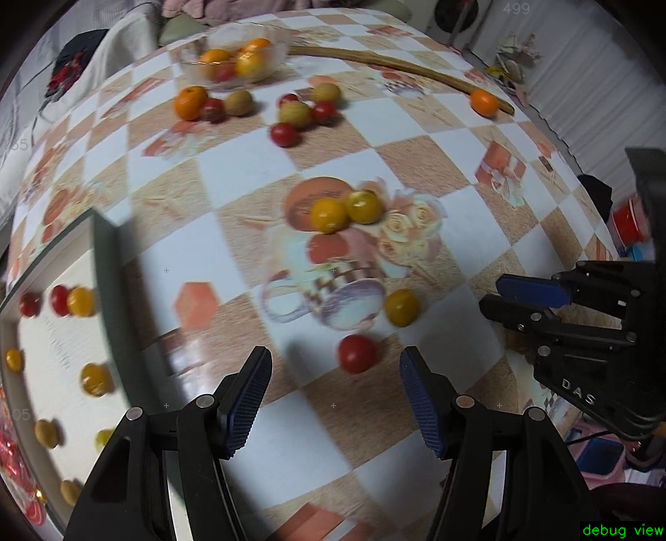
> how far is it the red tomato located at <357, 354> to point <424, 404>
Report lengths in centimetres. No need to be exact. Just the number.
6
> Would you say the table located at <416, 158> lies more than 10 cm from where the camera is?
yes
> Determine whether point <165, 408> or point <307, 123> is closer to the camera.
point <165, 408>
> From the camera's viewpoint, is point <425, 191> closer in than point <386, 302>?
no
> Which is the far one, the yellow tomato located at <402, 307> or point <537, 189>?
point <537, 189>
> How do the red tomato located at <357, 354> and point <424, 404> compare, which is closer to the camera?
point <424, 404>
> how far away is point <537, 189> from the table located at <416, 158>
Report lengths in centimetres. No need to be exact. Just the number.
16
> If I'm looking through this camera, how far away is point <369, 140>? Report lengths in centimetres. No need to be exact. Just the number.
19
